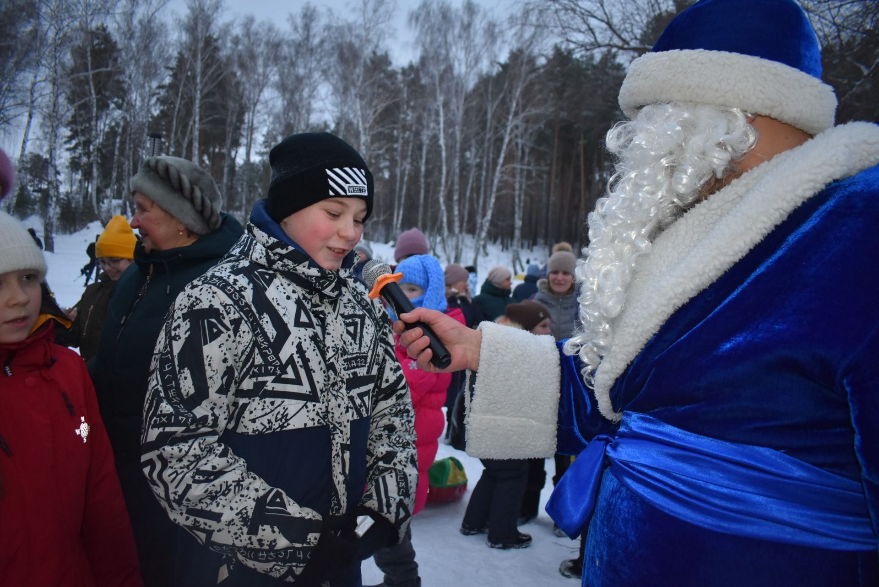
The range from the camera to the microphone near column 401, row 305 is 1.06 m.
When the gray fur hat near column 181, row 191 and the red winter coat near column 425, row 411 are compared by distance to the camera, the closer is the gray fur hat.
